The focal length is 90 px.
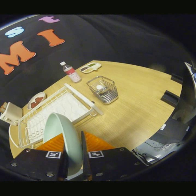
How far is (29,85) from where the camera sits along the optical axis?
60.2 centimetres

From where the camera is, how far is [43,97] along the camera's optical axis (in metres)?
0.516

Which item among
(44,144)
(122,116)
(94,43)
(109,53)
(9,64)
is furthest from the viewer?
(109,53)

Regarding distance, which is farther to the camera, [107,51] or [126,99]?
[107,51]

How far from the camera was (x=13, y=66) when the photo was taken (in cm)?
41.7

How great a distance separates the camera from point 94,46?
79.1cm

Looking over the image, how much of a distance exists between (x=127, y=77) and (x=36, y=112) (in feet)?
1.943

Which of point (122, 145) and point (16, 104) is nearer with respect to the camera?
point (122, 145)

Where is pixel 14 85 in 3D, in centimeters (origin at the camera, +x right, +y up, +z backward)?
(-71.1, 13.7, -49.8)

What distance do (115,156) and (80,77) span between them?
0.596m

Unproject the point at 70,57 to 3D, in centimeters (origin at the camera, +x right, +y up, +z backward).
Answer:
(-23.5, 45.1, -73.1)

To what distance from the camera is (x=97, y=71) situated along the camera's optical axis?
0.555 metres

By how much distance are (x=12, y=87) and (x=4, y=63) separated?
10.85 inches

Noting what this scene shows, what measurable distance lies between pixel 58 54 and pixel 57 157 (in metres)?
0.838

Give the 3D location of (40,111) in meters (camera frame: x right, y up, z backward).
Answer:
(-0.333, -0.094, -0.433)

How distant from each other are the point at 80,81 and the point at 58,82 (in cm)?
27.4

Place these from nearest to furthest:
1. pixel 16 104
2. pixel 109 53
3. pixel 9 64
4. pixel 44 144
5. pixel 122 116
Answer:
pixel 44 144
pixel 122 116
pixel 9 64
pixel 16 104
pixel 109 53

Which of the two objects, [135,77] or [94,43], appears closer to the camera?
[135,77]

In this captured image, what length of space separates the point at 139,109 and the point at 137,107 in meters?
0.010

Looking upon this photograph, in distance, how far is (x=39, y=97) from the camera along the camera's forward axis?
1.828 ft

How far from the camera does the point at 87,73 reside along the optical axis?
1.994ft

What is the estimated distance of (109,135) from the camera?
0.827 feet

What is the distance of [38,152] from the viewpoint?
53 mm
